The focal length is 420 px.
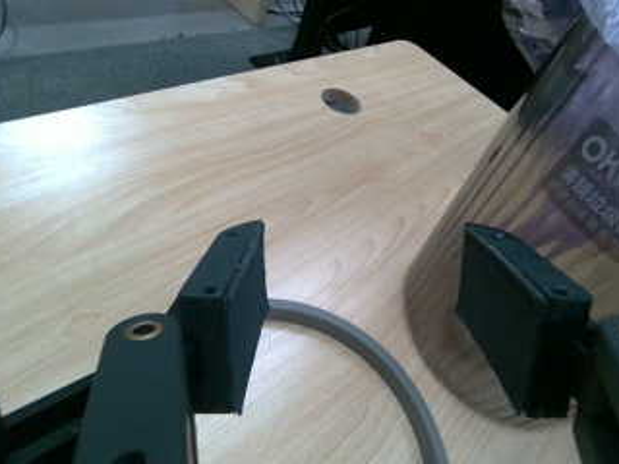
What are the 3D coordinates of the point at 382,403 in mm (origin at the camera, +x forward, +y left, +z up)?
(276, -48, -114)

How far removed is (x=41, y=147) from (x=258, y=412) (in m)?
0.262

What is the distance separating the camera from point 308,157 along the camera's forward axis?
0.415 metres

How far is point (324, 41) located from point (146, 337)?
70.04 inches

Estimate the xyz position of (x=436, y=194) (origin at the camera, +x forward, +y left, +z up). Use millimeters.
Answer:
(434, -133, 39)

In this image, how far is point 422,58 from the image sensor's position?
0.637m

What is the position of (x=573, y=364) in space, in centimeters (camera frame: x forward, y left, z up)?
(7.0, -4.6, -2.3)

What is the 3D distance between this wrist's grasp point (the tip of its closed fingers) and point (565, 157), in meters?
0.128

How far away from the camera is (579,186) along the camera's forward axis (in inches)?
6.95

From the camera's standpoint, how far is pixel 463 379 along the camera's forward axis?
11.01 inches

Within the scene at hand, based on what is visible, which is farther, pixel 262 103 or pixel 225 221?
pixel 262 103

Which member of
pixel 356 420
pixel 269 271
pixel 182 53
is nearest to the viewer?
pixel 356 420

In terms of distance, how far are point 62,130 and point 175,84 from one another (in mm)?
1268

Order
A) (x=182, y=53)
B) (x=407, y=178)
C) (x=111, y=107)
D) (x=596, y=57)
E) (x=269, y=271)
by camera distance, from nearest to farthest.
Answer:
(x=596, y=57) < (x=269, y=271) < (x=111, y=107) < (x=407, y=178) < (x=182, y=53)

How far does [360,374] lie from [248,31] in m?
1.918

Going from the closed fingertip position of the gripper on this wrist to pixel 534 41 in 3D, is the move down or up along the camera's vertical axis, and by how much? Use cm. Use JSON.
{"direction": "up", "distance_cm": 13.1}

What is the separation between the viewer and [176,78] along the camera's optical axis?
1533 mm

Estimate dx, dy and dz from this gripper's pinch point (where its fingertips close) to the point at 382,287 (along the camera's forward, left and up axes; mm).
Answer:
(224, -44, -37)

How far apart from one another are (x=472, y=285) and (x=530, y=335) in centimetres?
2.5

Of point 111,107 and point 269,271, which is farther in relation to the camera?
point 111,107

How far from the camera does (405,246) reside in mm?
374

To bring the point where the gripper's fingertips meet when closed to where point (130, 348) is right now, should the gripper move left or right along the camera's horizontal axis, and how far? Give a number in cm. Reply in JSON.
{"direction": "left", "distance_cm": 4.1}

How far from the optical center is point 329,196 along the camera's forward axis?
0.388 metres

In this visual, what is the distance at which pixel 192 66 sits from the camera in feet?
5.273

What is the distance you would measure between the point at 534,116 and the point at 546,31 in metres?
0.090

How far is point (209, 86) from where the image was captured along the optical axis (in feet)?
1.461

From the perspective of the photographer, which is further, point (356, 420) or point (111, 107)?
point (111, 107)
